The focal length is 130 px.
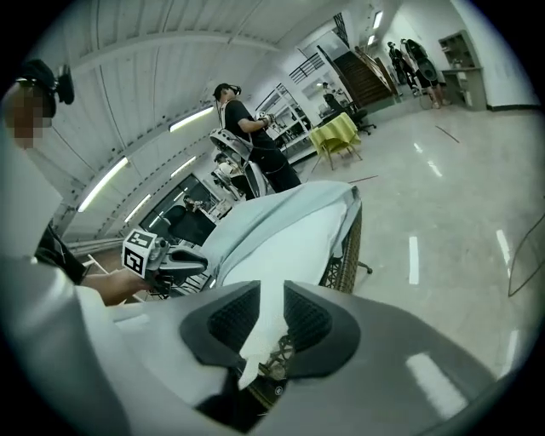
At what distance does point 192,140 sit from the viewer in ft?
11.90

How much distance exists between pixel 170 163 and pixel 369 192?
538.6cm

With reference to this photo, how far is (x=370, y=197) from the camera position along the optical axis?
3.623 feet

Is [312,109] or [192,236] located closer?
[192,236]

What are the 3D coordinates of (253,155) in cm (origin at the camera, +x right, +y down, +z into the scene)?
(-17.4, -59.7, 114.7)

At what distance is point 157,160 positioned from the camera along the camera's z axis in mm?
2835

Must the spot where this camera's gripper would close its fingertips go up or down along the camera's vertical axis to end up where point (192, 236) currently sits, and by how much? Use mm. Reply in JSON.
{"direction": "down", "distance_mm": 148}

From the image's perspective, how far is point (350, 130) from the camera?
1367 mm

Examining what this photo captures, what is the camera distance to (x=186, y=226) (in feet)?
4.28

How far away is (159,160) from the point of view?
2908mm

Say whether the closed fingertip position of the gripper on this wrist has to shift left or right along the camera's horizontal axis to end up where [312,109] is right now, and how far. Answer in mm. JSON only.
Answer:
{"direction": "right", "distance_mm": 1050}

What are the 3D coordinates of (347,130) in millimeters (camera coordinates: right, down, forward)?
(1002, -1161, 1369)

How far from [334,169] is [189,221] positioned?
231.2 centimetres

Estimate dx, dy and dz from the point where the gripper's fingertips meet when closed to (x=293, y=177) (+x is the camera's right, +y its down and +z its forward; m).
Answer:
(0.236, -0.479, 1.201)

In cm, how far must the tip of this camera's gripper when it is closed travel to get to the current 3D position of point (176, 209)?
165.8

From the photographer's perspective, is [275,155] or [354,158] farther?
[354,158]

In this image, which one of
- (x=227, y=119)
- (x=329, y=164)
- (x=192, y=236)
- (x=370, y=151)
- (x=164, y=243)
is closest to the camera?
(x=164, y=243)

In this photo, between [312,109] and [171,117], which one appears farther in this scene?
[312,109]

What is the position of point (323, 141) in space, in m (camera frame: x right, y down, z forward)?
(0.738, -1.091, 1.608)

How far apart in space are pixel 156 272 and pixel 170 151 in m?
4.55

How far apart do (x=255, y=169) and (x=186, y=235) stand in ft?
3.27

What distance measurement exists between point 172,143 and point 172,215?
312.8 cm

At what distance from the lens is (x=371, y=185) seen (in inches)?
46.80

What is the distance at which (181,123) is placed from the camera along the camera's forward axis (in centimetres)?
193.9

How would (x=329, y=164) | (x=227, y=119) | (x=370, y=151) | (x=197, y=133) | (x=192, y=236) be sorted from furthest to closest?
(x=197, y=133)
(x=329, y=164)
(x=370, y=151)
(x=192, y=236)
(x=227, y=119)

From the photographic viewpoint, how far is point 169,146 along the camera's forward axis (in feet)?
9.24

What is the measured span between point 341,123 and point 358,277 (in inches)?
70.14
